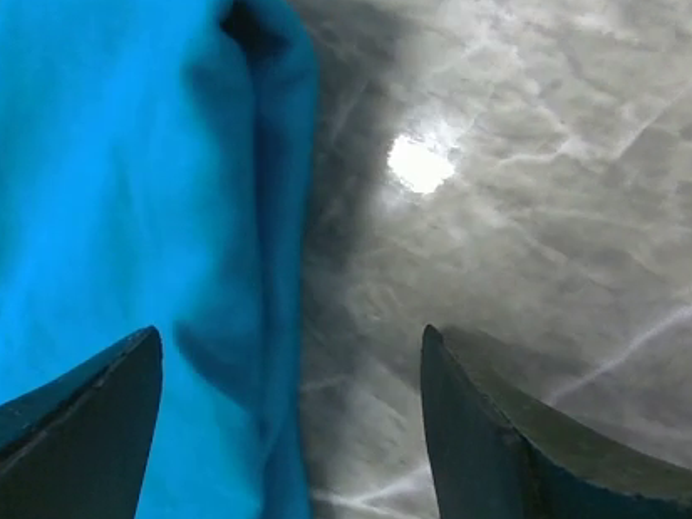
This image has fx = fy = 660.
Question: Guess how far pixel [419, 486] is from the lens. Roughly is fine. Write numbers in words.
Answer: seventeen centimetres

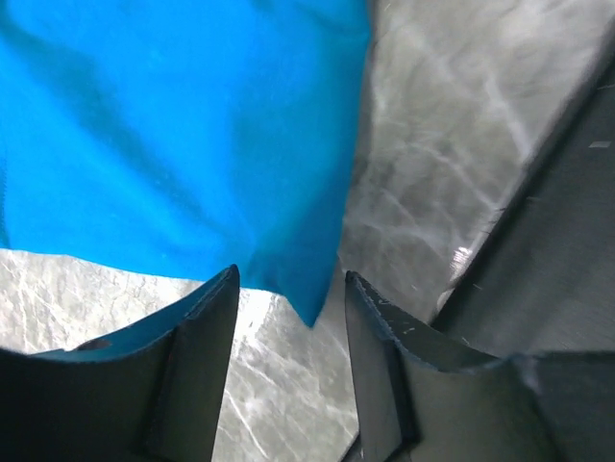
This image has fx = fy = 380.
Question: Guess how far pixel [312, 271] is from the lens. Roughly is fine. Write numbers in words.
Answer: sixteen centimetres

